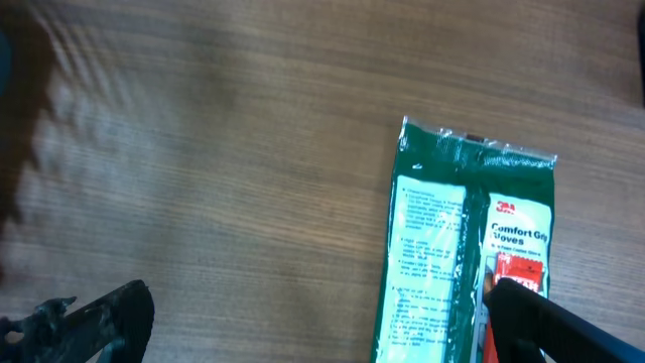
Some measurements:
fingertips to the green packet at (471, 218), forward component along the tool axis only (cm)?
13
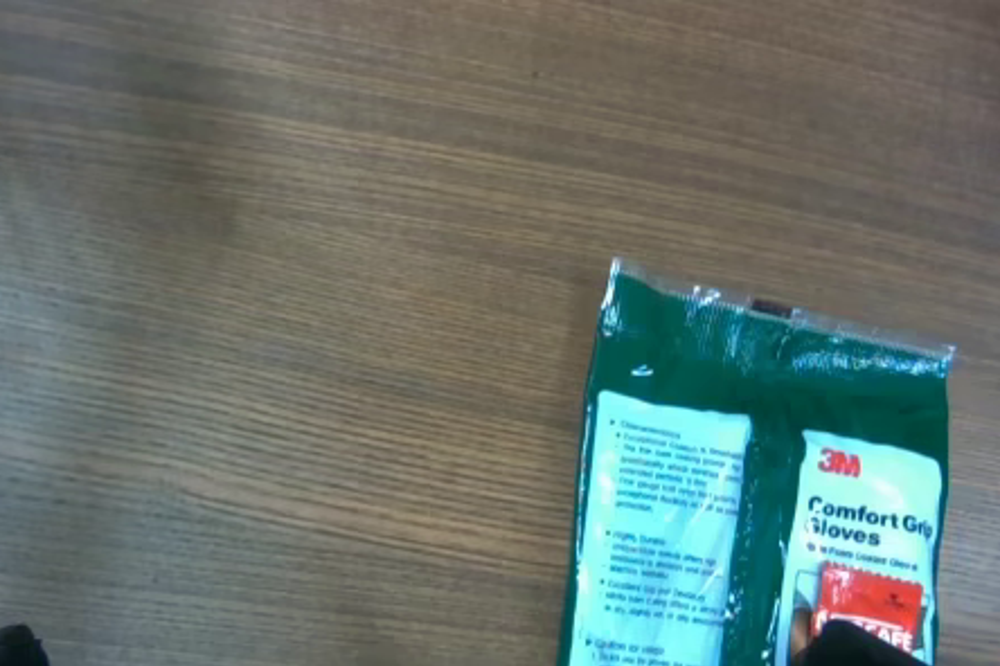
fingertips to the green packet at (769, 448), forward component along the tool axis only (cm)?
14
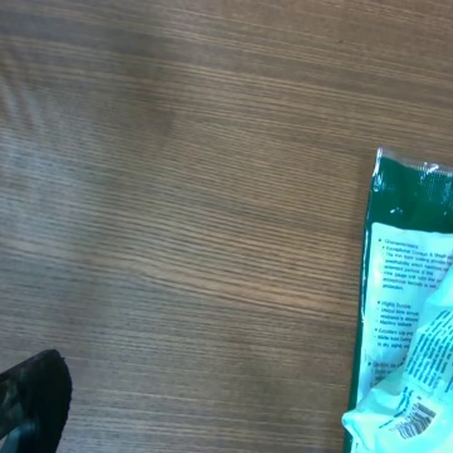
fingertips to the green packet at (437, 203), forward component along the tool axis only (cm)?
16
